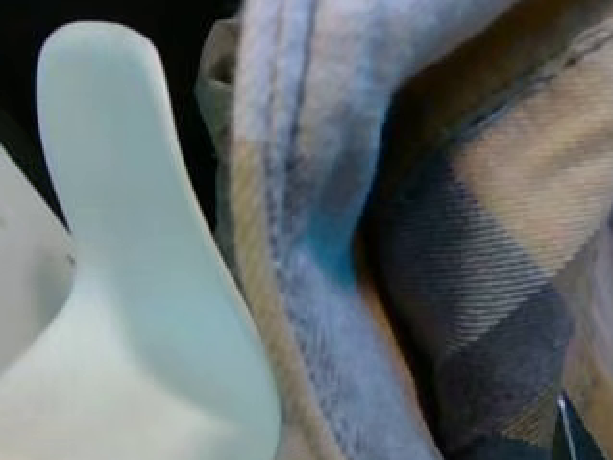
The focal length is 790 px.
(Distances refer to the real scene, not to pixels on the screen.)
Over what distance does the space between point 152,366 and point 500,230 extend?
92.8cm

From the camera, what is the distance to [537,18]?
6.0cm

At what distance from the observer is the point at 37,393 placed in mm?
998

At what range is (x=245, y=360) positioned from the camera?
0.84m

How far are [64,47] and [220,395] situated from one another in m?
0.40

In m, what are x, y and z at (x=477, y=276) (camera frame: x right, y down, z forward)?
(0.014, 0.004, 0.063)

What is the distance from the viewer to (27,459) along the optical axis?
0.95 meters

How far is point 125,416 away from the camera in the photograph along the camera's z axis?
95.4 cm

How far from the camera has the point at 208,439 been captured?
88.6 centimetres

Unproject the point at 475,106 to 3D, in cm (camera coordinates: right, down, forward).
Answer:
(1.4, -1.0, 6.1)

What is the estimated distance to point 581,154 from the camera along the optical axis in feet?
0.20

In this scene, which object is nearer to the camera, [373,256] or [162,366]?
[373,256]

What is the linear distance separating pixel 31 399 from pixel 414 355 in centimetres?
101.5

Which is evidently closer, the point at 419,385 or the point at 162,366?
the point at 419,385

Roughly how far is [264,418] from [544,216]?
0.81m

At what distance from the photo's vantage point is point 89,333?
1004 millimetres

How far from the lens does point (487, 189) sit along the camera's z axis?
0.203ft

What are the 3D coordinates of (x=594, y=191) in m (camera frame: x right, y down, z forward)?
(0.024, -0.003, 0.063)

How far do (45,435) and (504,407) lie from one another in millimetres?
983
